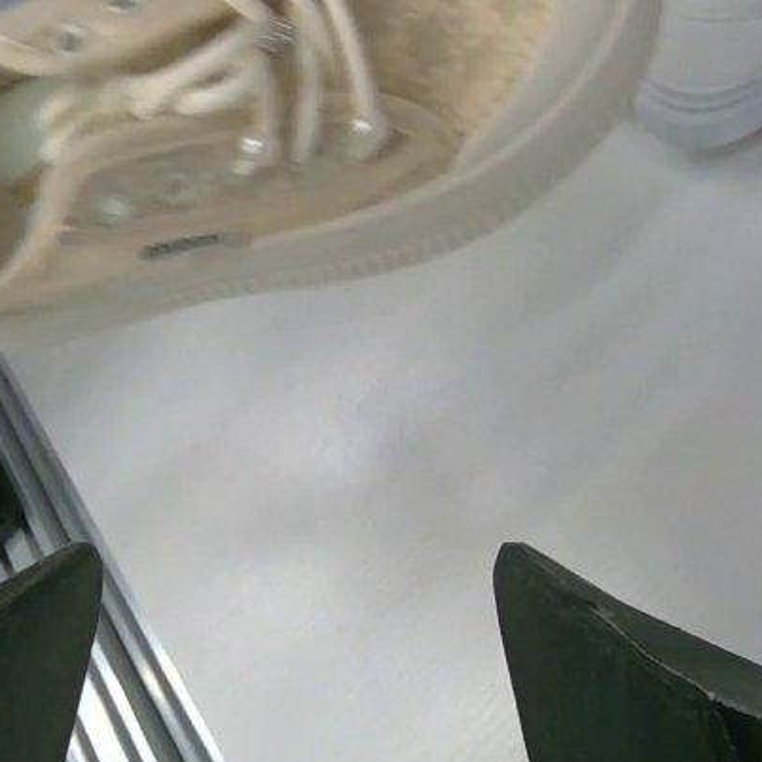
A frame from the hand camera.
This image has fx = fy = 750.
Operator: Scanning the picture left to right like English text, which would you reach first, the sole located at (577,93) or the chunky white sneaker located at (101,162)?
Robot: the chunky white sneaker
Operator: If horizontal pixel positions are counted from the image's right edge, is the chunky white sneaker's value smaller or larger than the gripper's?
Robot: larger
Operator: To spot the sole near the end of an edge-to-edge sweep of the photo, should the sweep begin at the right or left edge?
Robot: left
